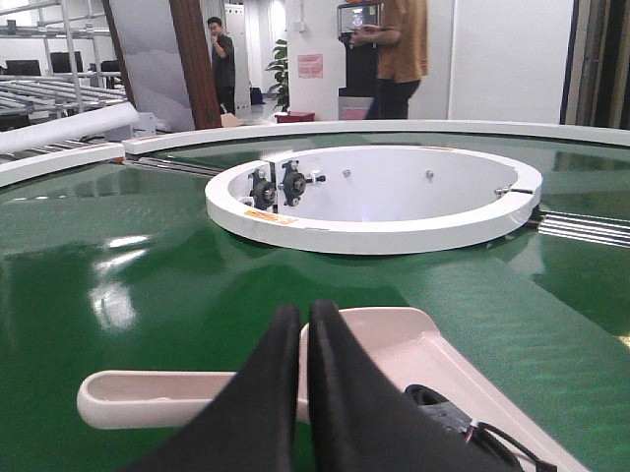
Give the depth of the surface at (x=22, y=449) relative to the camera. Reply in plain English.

The surface at (x=22, y=449) appears at a camera distance of 33.8 cm.

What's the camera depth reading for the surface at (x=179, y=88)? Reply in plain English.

The range from the camera to the surface at (x=179, y=88) is 201.1 cm.

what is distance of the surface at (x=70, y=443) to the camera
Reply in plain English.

From the lens, the surface at (x=70, y=443) is about 34.1 cm away.

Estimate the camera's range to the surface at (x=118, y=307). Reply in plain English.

The surface at (x=118, y=307) appears at a camera distance of 53.0 cm.

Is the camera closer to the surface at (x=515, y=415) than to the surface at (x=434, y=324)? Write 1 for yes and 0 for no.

1

